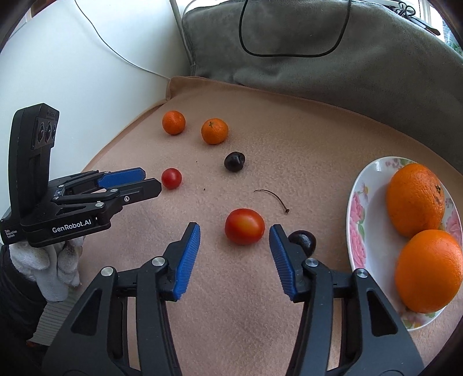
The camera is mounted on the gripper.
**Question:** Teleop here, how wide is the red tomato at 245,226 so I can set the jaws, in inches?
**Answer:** I'd say 1.3 inches.

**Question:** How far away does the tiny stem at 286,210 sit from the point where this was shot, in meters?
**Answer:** Somewhere near 0.161 meters.

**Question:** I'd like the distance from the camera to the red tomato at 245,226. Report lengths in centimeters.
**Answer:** It's about 13.9 centimeters away.

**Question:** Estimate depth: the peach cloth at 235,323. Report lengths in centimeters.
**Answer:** It's 10.8 centimeters away.

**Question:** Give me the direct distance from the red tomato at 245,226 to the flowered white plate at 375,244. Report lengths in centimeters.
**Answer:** I'd say 12.2 centimeters.

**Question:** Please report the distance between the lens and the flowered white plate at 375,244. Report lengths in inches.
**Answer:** Looks like 4.5 inches.

